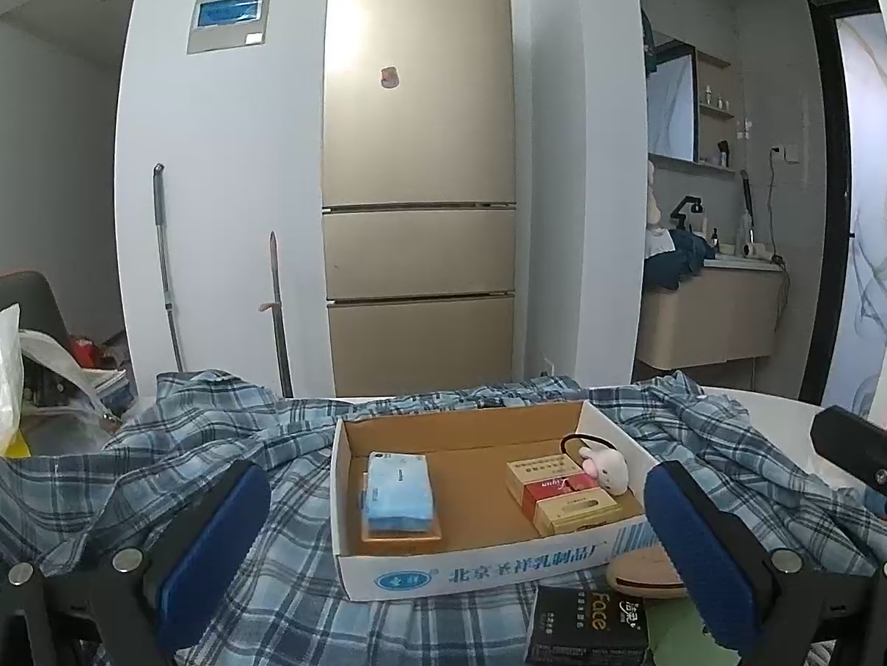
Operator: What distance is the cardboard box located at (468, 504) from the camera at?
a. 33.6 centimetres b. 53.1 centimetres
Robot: a
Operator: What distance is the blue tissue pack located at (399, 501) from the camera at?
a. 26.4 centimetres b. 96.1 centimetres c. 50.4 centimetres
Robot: a
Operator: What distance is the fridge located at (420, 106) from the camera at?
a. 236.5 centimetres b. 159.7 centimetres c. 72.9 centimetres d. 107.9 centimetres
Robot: d
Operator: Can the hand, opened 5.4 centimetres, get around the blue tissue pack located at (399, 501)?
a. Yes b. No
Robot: a
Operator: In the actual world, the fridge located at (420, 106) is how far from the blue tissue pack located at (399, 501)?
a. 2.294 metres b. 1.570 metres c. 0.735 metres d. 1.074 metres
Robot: d
